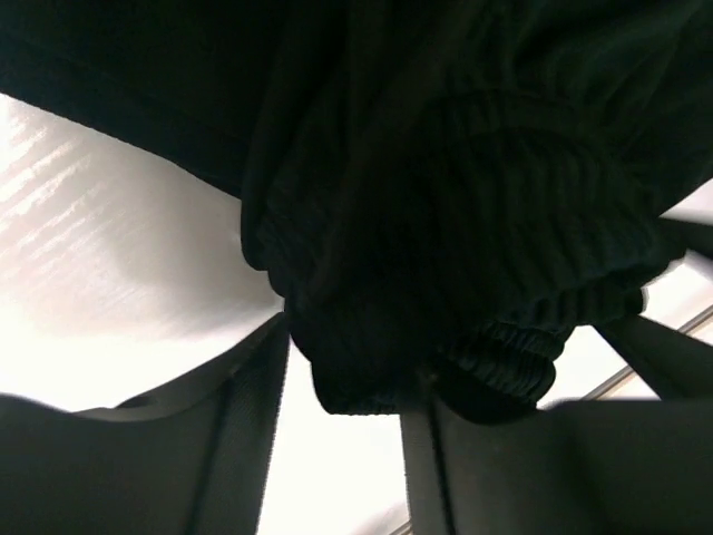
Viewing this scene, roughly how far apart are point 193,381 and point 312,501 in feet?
0.733

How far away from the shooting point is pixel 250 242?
0.119m

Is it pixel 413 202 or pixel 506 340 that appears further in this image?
pixel 506 340

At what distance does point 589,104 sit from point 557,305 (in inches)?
2.25

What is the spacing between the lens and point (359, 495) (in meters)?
0.301

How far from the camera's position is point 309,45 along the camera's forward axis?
0.090 metres

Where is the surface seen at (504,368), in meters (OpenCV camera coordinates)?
(0.047, 0.031, 0.139)

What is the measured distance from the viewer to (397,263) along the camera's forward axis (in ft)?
0.326

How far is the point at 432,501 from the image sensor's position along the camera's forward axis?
2.57 inches

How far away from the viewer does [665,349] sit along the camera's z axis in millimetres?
148

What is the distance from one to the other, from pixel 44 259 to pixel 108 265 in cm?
1.5

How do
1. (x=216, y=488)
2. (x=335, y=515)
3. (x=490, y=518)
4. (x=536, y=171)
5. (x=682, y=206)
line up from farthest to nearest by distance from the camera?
(x=335, y=515) > (x=682, y=206) > (x=536, y=171) > (x=216, y=488) > (x=490, y=518)

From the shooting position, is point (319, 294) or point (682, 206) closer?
point (319, 294)

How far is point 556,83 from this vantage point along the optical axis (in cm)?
10.6

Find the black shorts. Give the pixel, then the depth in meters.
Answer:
[479, 190], 0.092 meters

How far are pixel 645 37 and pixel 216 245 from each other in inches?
5.11

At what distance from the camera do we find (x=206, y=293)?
141mm

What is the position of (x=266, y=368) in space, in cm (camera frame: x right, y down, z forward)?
(-2.2, 2.4, 10.8)
